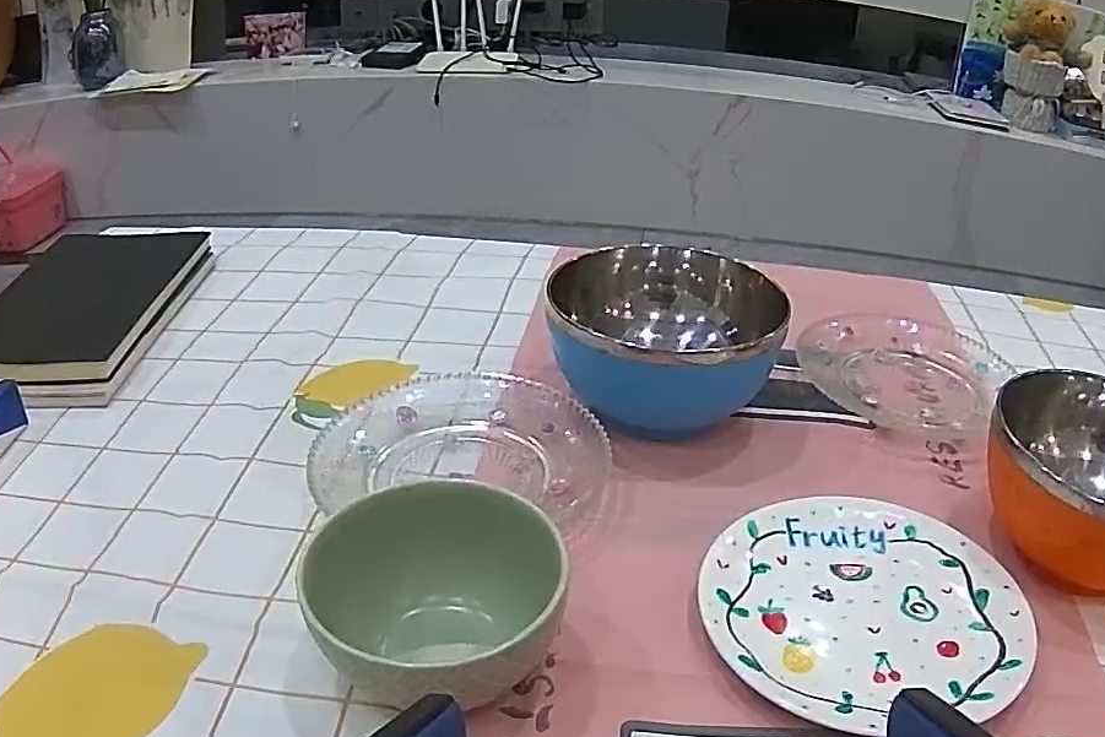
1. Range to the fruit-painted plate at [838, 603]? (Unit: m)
0.392 m
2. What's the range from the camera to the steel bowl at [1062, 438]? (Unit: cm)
43.6 cm
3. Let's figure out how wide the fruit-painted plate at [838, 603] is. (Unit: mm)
148 mm
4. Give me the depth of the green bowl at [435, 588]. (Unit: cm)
36.0 cm
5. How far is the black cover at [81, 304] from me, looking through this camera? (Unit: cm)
51.1 cm
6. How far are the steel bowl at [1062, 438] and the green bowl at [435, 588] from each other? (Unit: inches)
12.2 in
